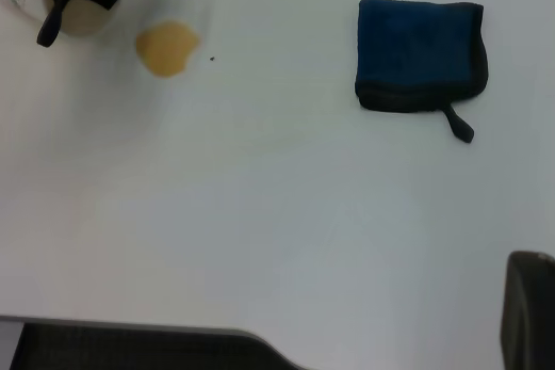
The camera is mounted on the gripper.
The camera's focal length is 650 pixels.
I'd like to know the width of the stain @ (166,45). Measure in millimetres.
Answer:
The span of the stain @ (166,45) from edge to edge is 55 mm.
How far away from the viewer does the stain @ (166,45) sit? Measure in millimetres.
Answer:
Seen from the camera, the stain @ (166,45) lies at a depth of 616 mm.
